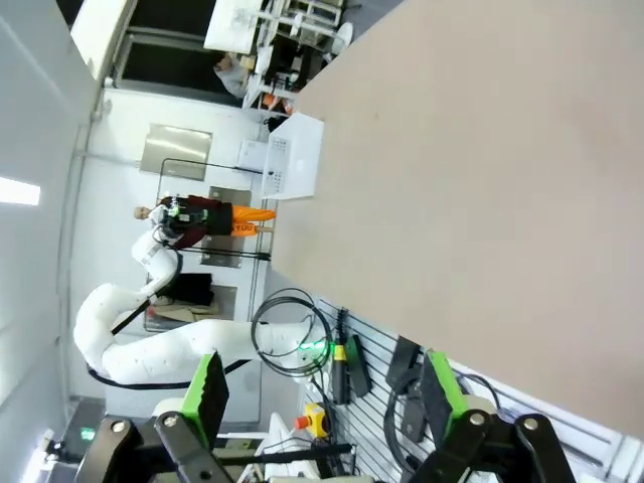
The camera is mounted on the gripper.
### From the camera, how far is the tan table at (484,151)? Report lengths in cm. Just the number.
39

### point (97,115) vs point (601,52), which is further away
point (97,115)

### How far away does point (96,101) sit from the point where this was shot? Report lengths in cm. Just the number.
346

### point (396,409) vs point (95,209), which is further away
point (95,209)

